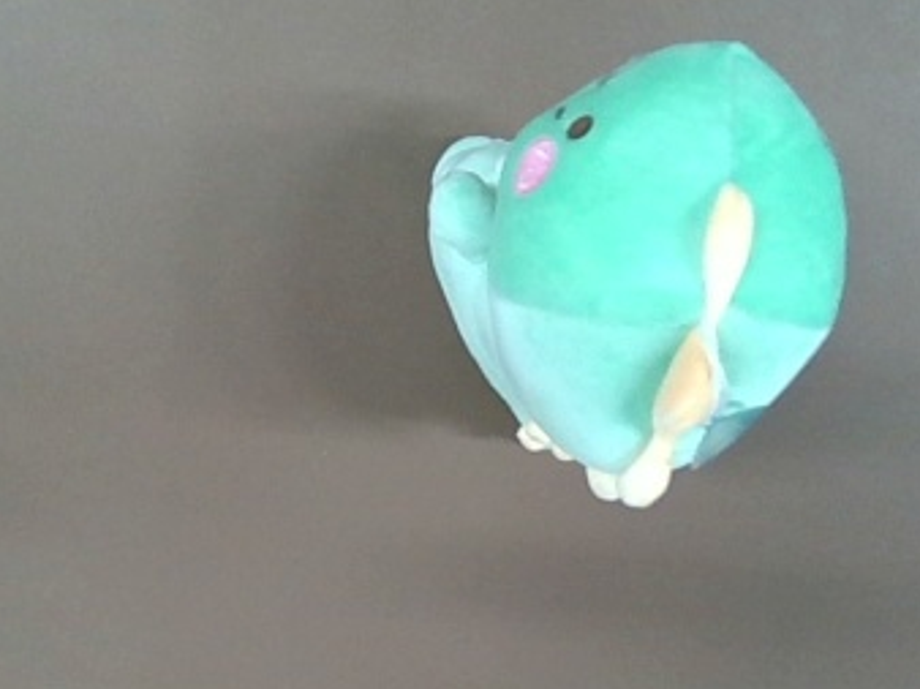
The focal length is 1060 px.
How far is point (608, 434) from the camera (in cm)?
30.7
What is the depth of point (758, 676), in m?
0.524
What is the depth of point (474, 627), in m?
0.512
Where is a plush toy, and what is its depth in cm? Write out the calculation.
Location: (638, 251)
Edge pixels: (576, 93), (737, 436)
Size in pixels = √((737 − 576)² + (436 − 93)²) = 379 px
True size ≈ 10.8 cm
Depth = focal length × true size / size in pixels = 1060 × 10.8 / 379 = 30.2 cm
